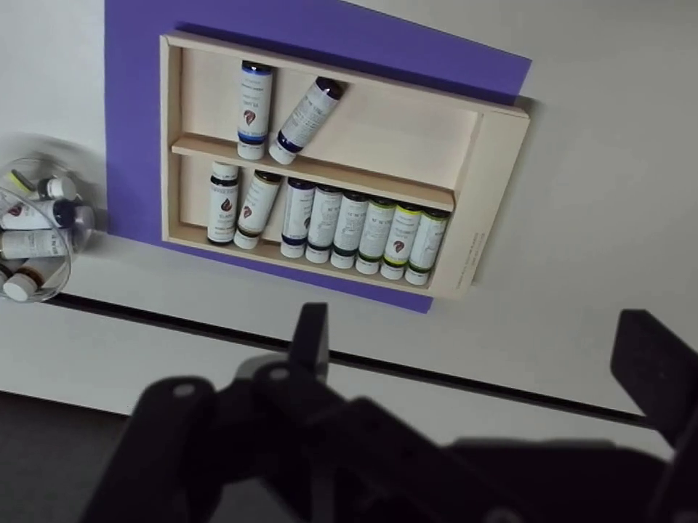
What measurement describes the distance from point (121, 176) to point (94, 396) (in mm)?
304

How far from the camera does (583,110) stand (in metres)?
0.432

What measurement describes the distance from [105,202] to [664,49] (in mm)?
496

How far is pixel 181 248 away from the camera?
0.534 meters

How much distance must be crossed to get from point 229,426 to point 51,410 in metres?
0.666

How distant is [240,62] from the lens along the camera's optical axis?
0.429m

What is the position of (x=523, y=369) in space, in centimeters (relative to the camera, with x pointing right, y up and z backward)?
(19.5, -12.1, -58.8)

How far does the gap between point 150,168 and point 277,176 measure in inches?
4.74

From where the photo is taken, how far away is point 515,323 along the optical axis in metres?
0.555

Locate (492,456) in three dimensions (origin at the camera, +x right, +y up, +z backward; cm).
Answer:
(2.5, -3.4, -9.2)

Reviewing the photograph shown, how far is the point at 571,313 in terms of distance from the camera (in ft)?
1.780

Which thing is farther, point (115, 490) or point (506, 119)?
point (506, 119)

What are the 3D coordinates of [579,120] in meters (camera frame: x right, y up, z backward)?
(0.192, 0.118, -0.437)

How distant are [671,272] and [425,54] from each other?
0.321 meters

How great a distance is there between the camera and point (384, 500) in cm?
8.0

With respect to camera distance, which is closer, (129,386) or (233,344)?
(233,344)

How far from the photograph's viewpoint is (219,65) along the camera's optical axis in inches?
17.01

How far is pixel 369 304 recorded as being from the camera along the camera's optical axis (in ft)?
1.823

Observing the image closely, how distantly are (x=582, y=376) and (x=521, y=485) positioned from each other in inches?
22.21

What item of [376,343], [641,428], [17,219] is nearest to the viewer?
[17,219]

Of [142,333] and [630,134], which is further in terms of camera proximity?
[142,333]

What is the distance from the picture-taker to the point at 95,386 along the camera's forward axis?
0.647 meters

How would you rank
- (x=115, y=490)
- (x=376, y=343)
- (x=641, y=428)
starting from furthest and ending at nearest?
(x=641, y=428) > (x=376, y=343) > (x=115, y=490)
